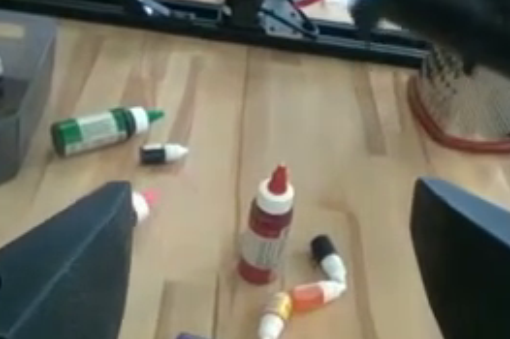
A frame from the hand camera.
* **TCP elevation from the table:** 35.3 cm.
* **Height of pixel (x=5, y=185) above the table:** 0.0 cm.
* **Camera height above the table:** 42.9 cm.
